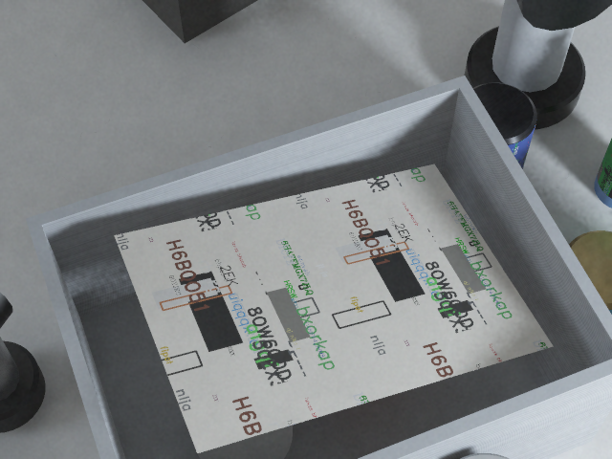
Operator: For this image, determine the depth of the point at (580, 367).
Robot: ~896 mm.
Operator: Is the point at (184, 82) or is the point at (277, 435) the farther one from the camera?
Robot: The point at (184, 82).
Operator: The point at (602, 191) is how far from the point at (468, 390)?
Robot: ~257 mm.
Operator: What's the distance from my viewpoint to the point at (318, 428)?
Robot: ~961 mm.
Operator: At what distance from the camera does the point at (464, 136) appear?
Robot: ~977 mm.
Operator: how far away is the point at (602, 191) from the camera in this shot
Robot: ~1077 mm.
